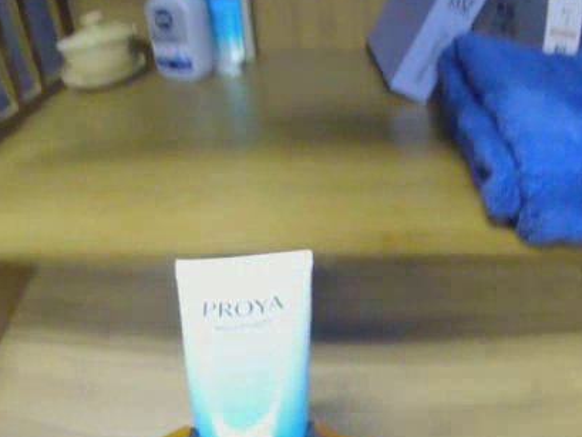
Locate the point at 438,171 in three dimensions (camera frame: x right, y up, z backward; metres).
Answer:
(0.097, 0.036, -0.293)

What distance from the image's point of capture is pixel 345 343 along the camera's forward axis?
1.127 ft

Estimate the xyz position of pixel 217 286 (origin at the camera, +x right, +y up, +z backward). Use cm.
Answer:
(-2.1, -2.2, -13.0)

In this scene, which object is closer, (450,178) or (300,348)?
(300,348)

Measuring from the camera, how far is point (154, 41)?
1.348 feet

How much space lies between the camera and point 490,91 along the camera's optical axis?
25.4cm

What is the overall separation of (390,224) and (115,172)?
7.38 inches

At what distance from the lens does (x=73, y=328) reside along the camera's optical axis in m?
0.352

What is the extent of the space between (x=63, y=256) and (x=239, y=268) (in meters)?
0.165

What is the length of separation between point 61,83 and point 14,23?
101 millimetres

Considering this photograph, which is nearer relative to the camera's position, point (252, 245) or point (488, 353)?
point (252, 245)

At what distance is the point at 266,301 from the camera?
0.429ft

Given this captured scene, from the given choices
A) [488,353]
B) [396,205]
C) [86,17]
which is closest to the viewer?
[396,205]

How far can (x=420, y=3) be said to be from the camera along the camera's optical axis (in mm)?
345

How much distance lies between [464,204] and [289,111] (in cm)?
16.6

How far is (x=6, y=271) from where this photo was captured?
347mm

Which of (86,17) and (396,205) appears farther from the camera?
(86,17)

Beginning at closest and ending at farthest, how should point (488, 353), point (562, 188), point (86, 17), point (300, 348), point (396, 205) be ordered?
1. point (300, 348)
2. point (562, 188)
3. point (396, 205)
4. point (488, 353)
5. point (86, 17)

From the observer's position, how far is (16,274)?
36.5 cm

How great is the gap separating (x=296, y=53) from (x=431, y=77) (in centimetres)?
17.8

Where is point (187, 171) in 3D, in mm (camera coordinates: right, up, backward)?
(-68, 36, -302)

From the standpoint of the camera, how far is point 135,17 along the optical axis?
18.25 inches
